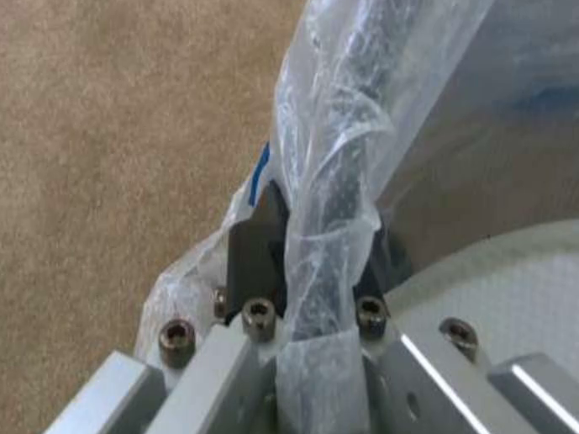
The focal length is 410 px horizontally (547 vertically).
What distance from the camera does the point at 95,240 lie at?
0.349m

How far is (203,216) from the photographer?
1.282 ft

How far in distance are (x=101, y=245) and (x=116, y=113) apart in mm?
121

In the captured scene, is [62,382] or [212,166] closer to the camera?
[62,382]

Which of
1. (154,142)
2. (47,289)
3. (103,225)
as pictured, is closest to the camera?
(47,289)

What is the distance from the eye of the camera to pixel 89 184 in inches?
14.57

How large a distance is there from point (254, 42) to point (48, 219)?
296mm

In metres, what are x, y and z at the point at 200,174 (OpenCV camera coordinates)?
(-0.091, -0.033, 0.410)

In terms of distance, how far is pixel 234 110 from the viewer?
1.509 feet

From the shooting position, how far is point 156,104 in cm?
43.3

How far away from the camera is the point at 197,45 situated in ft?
1.608

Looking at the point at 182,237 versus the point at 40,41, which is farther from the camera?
the point at 40,41

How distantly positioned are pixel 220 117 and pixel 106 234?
16.2 centimetres

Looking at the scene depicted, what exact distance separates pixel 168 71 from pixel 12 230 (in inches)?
8.32

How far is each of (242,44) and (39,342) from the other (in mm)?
346

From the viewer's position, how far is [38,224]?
0.340m

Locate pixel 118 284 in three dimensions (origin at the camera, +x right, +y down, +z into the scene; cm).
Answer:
(-14.8, 4.4, 33.8)

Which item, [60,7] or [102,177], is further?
[60,7]

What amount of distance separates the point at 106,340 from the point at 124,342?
0.015 m

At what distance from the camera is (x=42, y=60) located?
16.48 inches

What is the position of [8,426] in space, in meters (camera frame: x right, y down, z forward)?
(-0.201, 0.113, 0.271)

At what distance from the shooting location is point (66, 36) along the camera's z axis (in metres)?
0.442

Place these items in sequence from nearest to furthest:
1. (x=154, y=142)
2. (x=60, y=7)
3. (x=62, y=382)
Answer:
(x=62, y=382) < (x=154, y=142) < (x=60, y=7)
